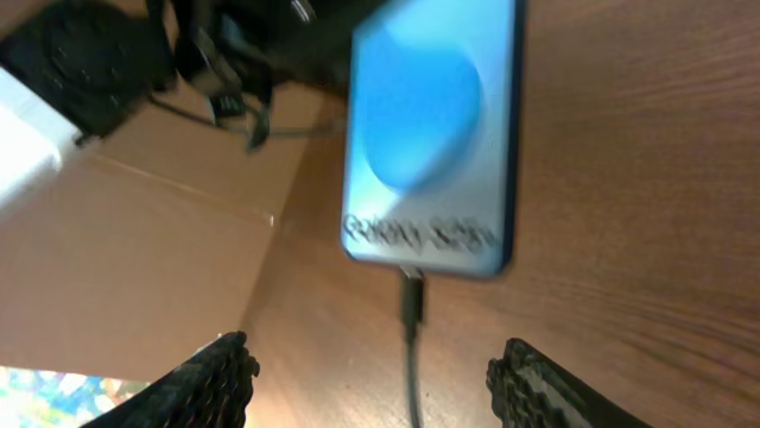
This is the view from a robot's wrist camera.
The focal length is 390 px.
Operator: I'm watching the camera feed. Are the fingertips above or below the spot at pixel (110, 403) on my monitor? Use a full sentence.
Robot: In the picture, the fingertips are above the spot at pixel (110, 403).
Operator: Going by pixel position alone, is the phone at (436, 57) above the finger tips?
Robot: Yes.
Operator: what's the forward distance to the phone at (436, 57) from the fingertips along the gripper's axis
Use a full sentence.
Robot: Looking down the gripper's axis, the fingertips are behind the phone at (436, 57) by 68 millimetres.
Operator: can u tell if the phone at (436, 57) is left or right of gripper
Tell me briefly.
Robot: Measured against the claw, the phone at (436, 57) lies right.
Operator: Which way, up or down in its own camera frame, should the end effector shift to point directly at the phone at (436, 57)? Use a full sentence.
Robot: Aiming the end effector at the phone at (436, 57) requires, in the camera image, a move up.
